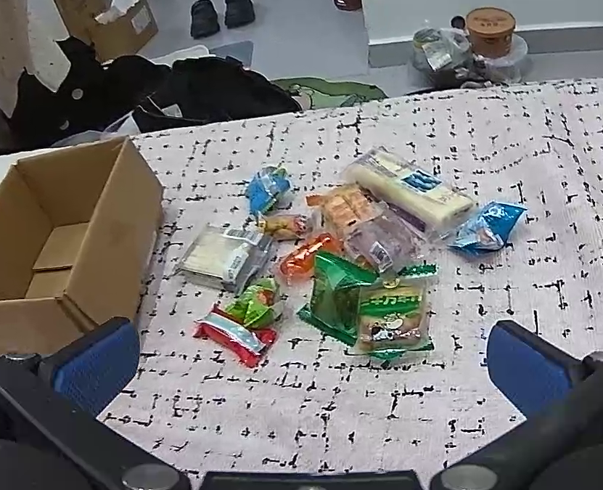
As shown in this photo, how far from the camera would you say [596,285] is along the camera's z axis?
0.350m

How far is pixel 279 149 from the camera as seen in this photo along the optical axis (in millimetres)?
585

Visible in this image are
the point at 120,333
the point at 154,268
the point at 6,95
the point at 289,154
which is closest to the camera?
the point at 120,333

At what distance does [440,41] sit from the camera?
128.9cm

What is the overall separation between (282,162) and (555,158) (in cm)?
28.0

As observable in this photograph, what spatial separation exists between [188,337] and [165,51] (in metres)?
1.790

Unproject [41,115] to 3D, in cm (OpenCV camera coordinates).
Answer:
(-77.8, -37.2, 145.5)

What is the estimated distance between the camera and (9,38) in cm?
114.9

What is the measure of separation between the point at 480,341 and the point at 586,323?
0.259 ft

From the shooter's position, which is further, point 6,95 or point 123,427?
point 6,95

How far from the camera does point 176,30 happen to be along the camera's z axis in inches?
82.65

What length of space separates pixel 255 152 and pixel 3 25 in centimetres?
97.1

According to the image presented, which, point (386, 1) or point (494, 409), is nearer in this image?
point (494, 409)

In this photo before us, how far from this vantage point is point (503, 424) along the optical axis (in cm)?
32.0

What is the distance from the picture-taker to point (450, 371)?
1.176 ft

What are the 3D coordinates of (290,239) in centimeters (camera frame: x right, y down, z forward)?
(-1.0, -0.5, 49.4)

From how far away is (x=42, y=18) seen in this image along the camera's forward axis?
167.3 cm

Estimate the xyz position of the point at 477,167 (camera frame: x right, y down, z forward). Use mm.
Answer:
(164, -70, 484)

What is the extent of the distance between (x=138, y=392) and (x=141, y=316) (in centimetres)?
8.5

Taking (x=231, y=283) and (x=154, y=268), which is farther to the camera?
(x=154, y=268)

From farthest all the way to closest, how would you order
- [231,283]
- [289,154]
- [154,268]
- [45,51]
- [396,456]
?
[45,51]
[289,154]
[154,268]
[231,283]
[396,456]

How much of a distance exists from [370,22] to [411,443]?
142.0 cm

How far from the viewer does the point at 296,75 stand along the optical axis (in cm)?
161.9
